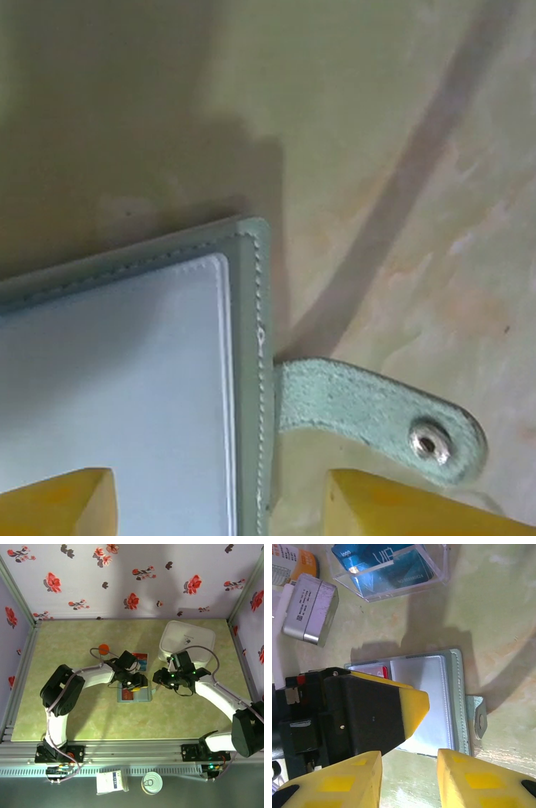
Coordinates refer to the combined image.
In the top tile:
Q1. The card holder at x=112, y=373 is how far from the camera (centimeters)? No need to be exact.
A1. 10 cm

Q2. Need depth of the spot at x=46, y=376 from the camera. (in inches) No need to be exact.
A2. 3 in

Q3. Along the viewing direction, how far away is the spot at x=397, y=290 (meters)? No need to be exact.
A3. 0.17 m

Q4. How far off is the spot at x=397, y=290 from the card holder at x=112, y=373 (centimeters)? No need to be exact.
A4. 10 cm

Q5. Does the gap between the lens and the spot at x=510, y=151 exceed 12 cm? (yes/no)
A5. yes

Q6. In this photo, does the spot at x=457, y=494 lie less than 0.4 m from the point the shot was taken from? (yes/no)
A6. yes

